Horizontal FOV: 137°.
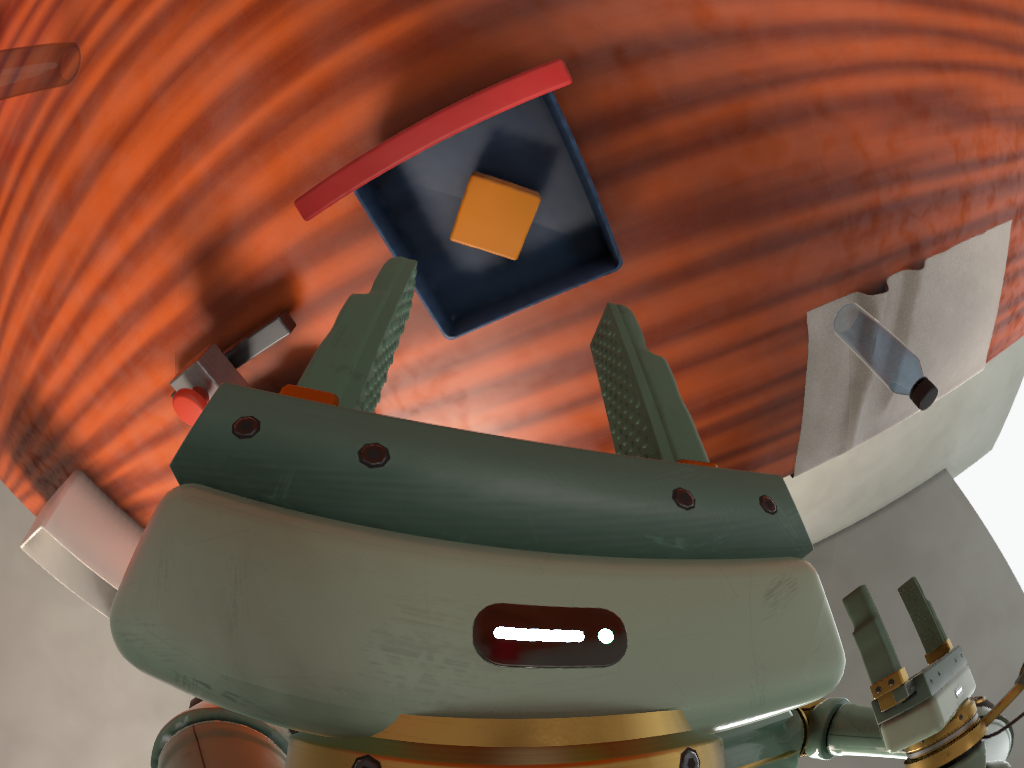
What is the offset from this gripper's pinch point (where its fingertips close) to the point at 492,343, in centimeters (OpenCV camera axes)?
(-1.4, -0.4, 19.4)

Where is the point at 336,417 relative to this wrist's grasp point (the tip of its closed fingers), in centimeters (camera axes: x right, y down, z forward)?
(-2.6, 3.4, -8.7)

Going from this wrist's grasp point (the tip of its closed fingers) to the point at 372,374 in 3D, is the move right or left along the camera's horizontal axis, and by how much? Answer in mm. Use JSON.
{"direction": "left", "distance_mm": 31}

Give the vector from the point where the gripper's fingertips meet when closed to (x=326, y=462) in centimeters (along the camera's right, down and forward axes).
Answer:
(-2.5, 3.9, -9.4)

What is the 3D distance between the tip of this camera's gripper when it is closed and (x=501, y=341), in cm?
19.3

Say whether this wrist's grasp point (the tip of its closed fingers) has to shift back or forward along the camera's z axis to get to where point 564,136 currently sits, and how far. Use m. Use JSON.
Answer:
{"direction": "forward", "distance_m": 0.078}

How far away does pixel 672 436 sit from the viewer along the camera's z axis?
98 millimetres

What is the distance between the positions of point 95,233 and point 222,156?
178mm

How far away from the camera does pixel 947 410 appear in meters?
1.52

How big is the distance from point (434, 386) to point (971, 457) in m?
3.88

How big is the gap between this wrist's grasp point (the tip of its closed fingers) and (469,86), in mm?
181

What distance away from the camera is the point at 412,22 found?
198mm

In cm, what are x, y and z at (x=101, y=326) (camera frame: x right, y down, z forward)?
(-43.7, -6.1, 30.5)

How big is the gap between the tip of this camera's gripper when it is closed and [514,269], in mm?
148

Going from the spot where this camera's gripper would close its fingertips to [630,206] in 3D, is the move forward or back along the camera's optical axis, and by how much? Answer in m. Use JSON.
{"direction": "forward", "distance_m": 0.129}

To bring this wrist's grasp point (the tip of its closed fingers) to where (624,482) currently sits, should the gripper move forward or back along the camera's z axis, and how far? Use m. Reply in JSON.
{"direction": "back", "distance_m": 0.083}

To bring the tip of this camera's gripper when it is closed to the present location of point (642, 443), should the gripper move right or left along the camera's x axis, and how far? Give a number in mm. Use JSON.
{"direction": "right", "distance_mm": 34}

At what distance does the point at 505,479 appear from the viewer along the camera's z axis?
62 mm

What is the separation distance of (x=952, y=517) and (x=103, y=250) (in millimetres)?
3669

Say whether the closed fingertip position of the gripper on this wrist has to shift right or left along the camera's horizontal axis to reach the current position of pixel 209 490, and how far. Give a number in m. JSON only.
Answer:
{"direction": "left", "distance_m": 0.040}
